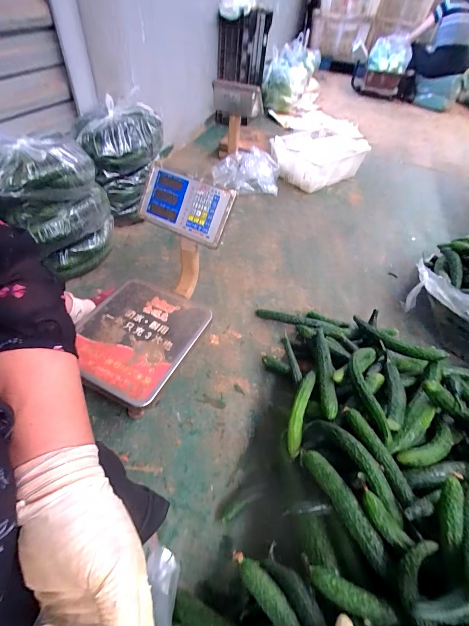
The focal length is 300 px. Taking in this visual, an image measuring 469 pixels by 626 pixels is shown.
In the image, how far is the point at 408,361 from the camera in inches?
34.29

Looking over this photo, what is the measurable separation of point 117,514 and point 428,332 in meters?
1.08

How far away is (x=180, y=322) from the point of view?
32.64 inches

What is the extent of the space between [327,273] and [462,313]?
1.483 feet

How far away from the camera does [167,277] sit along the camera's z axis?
1.05 meters

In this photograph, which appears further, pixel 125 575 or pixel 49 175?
pixel 49 175

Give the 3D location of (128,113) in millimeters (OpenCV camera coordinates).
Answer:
(-341, -640, 977)

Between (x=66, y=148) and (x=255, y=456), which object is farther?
(x=66, y=148)

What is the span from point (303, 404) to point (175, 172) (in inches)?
24.50

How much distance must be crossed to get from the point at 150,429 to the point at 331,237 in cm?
105.7

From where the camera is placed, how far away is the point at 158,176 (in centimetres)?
75.3

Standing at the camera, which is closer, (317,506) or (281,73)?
(317,506)

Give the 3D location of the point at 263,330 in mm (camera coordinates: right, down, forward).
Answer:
(90, 56, 951)

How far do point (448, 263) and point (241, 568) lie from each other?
107.4 centimetres

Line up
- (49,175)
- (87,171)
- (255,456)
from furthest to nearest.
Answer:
(87,171) > (49,175) > (255,456)

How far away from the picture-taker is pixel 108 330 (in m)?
0.79

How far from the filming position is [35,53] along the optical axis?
0.84 m

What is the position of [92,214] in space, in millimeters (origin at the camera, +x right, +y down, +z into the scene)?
(-442, -307, 945)

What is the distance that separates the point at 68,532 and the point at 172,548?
1.708 feet

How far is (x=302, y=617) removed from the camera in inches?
17.54

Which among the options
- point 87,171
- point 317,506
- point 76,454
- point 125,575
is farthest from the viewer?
point 87,171

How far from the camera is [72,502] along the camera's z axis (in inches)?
7.96

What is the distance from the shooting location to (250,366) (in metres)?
0.87
